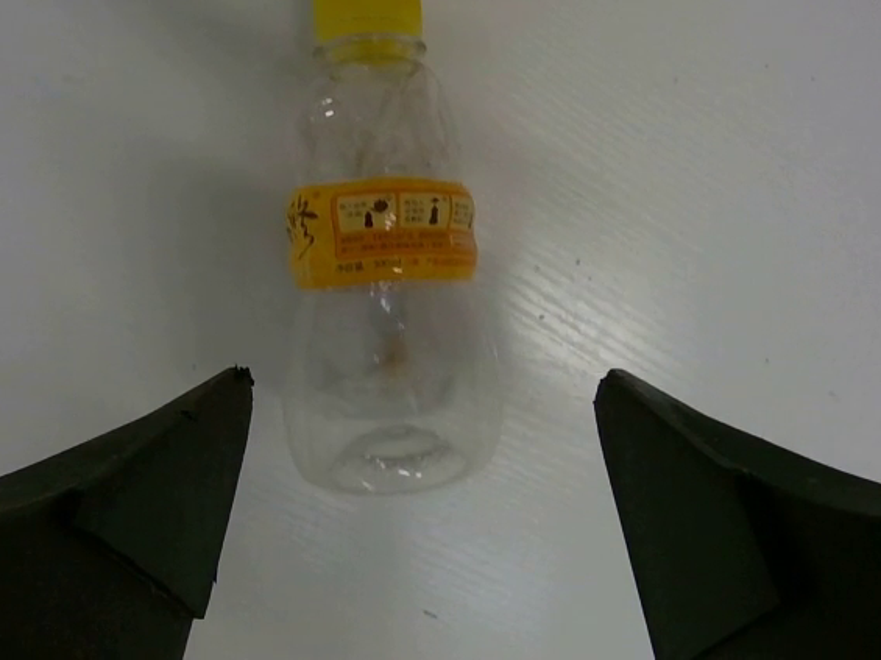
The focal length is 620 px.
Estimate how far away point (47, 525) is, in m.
0.068
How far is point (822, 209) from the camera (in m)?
0.225
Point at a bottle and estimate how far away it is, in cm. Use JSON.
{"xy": [393, 409], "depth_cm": 22.7}
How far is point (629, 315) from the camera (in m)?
0.227
